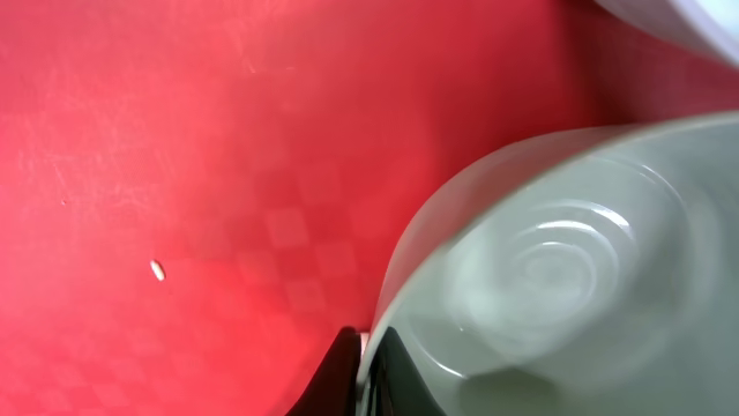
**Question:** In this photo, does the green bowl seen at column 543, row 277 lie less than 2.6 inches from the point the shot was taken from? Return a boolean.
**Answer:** false

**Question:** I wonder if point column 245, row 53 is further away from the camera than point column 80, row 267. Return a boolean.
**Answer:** false

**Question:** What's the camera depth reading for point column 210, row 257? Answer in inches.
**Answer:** 4.7

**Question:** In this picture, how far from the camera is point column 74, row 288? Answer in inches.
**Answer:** 5.0

